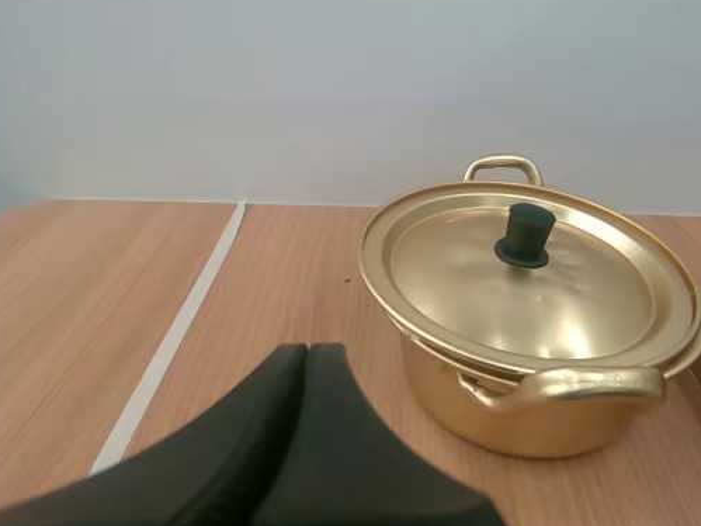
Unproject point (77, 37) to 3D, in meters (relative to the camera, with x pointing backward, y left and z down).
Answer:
(-0.432, 0.214, -0.178)

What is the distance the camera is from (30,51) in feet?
1.45

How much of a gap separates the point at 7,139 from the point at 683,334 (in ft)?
1.76

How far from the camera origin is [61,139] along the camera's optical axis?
19.15 inches

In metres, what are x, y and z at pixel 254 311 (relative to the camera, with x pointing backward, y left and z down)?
(-0.372, 0.064, 0.032)

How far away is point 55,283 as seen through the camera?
0.40 meters

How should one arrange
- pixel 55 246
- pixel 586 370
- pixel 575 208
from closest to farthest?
pixel 586 370, pixel 575 208, pixel 55 246

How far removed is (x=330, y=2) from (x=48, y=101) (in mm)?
255

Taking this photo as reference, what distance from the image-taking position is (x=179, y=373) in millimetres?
324

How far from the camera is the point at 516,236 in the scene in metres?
0.27

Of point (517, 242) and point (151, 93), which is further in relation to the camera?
point (151, 93)

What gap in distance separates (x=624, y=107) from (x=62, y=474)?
0.45 meters

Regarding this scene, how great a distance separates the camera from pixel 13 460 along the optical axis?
10.80 inches

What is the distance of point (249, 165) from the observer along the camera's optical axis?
0.48 m

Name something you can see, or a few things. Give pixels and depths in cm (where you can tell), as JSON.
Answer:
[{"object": "black knob", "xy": [526, 235], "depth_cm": 26.5}, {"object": "gold pot", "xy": [535, 412]}, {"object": "wooden worktop", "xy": [44, 294], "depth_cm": 39.4}]

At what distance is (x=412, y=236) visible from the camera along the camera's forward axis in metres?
0.30

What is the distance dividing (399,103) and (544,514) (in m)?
0.32

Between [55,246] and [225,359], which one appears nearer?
[225,359]
